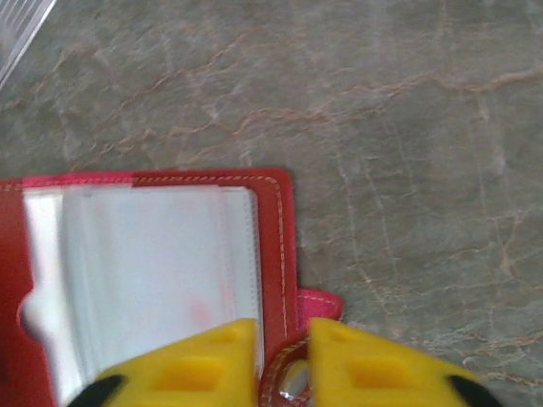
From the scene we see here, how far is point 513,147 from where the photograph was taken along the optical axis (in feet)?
0.34

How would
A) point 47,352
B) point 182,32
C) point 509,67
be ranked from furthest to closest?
point 47,352
point 182,32
point 509,67

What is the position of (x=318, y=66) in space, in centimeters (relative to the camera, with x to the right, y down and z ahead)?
(1.5, -4.2, 11.4)

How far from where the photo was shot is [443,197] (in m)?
0.11

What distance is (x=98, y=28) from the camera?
0.434 feet

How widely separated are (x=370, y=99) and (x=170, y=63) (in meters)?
0.07

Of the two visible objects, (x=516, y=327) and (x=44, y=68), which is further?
(x=44, y=68)

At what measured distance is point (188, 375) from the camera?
7.3 centimetres

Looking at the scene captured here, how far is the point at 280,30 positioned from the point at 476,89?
0.06m

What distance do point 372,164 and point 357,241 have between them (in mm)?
25

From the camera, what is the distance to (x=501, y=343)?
11.3 cm

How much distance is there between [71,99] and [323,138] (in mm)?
96

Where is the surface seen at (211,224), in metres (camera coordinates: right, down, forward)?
(-0.020, 0.007, 0.124)

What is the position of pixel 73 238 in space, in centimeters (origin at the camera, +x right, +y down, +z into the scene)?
(-7.0, 1.2, 13.5)

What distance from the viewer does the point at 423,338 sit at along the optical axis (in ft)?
0.39

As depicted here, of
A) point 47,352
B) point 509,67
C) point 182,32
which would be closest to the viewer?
point 509,67

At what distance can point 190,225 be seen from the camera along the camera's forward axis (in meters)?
0.13

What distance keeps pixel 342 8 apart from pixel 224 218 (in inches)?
2.93

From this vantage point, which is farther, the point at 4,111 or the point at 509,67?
the point at 4,111

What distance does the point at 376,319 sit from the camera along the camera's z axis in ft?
0.40

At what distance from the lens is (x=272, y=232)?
0.12 m

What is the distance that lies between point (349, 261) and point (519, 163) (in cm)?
5.8

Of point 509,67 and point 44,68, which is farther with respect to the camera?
point 44,68
